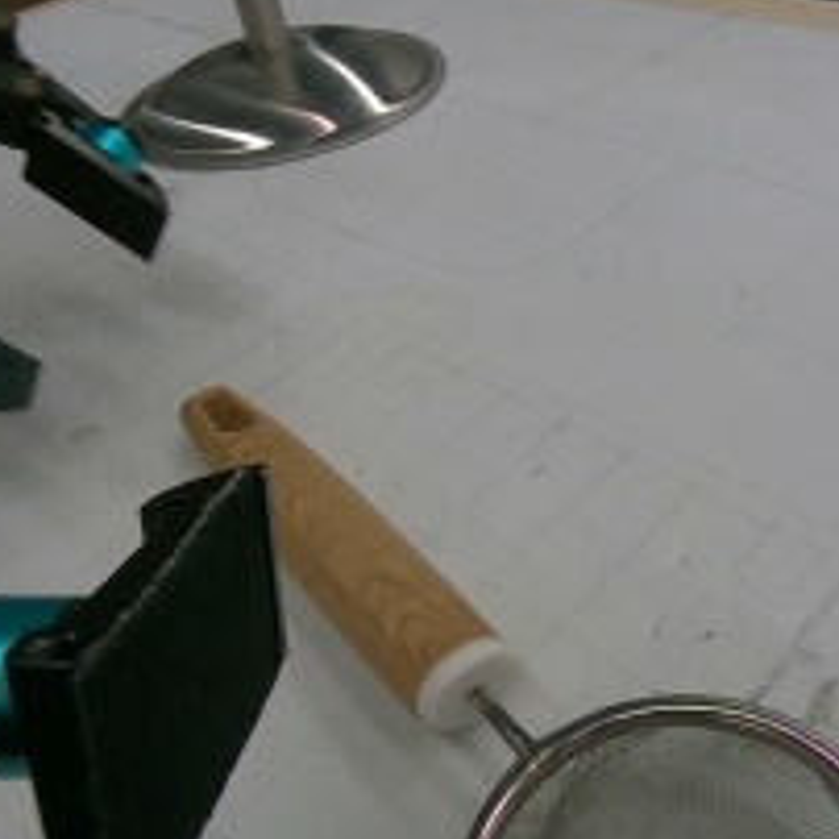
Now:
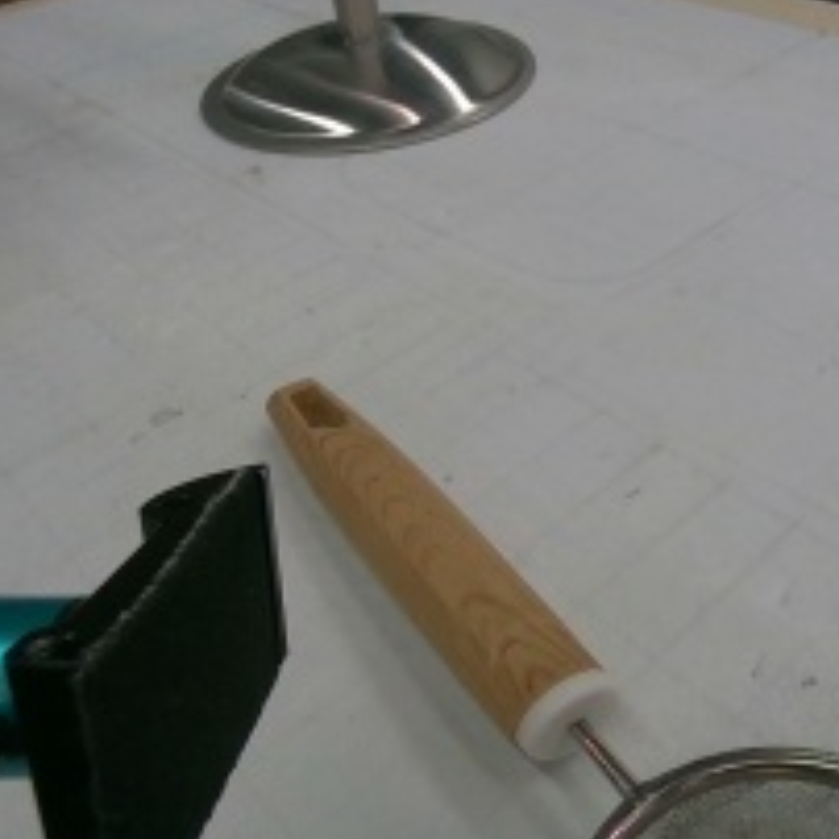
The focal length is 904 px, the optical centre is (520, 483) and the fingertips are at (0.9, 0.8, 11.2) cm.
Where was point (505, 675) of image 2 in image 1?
[402, 648]
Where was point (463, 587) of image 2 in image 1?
[362, 570]
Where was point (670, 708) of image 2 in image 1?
[573, 670]
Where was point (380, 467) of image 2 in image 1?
[286, 464]
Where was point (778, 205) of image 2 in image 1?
[681, 185]
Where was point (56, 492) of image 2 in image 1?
out of view
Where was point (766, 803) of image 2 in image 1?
[659, 751]
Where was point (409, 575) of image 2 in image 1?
[311, 562]
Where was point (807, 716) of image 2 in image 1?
[704, 668]
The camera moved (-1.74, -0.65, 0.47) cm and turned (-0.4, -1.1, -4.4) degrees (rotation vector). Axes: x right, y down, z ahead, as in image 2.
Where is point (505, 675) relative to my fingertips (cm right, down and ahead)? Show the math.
Match in image 1: (402, 648)
Lens distortion: small
Corrected for the turn = (402, 648) rotated by (0.4, 1.1, 4.4) degrees = (408, 632)
Shift in x = 408 - 505 = -97 px
Pixels from centre = 408 - 520 = -112 px
Depth = (focal length * move right - pixels from centre * move ahead) / shift = (904 * (-1.74) - (-112) * 0.47) / (-97) = (-1572.96 - (-52.64)) / (-97) = -1520.32 / (-97) = 15.7 cm
Right of the camera = (x - centre x) * depth / focal length = (505 - 520) * 15.7 / 904 = -0.3 cm
Down from the camera = (y - centre y) * depth / focal length = (675 - 483) * 15.7 / 904 = 3.3 cm
From the fingertips = (right, down, depth) - fingertips = (-0.3, 3.3, 15.7) - (0.9, 0.8, 11.2) = (-1.2, 2.5, 4.5) cm
Would closing now pinch that exact spot? no
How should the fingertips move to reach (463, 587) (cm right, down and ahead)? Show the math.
Match in image 1: (362, 570)
Lens distortion: small
Corrected for the turn = (362, 570) rotated by (0.4, 1.1, 4.4) degrees = (374, 552)
Shift in x = 374 - 463 = -89 px
Pixels from centre = 374 - 520 = -146 px
Depth = (focal length * move right - pixels from centre * move ahead) / shift = (904 * (-1.74) - (-146) * 0.47) / (-89) = (-1572.96 - (-68.62)) / (-89) = -1504.34 / (-89) = 16.9 cm
Right of the camera = (x - centre x) * depth / focal length = (463 - 520) * 16.9 / 904 = -1.1 cm
Down from the camera = (y - centre y) * depth / focal length = (587 - 483) * 16.9 / 904 = 1.9 cm
From the fingertips = (right, down, depth) - fingertips = (-1.1, 1.9, 16.9) - (0.9, 0.8, 11.2) = (-2.0, 1.1, 5.7) cm
Would closing now pinch that exact spot? no
